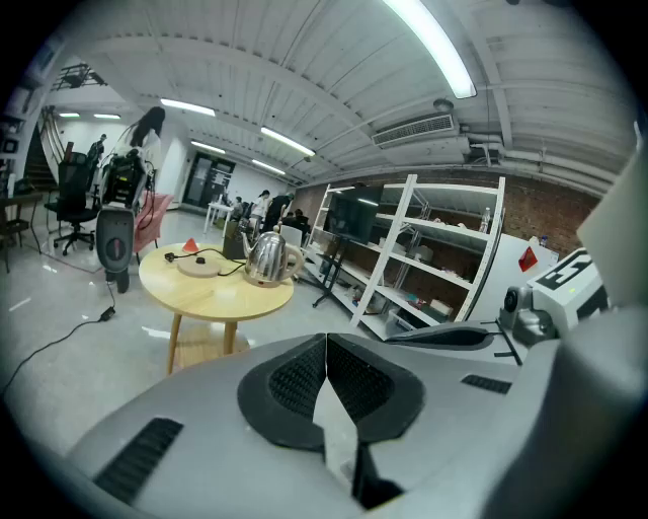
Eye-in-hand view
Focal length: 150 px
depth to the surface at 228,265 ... 0.59m
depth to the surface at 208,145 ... 3.60m
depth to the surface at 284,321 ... 1.47m
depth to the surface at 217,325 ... 0.73m
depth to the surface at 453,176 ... 1.66m
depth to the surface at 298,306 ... 1.86m
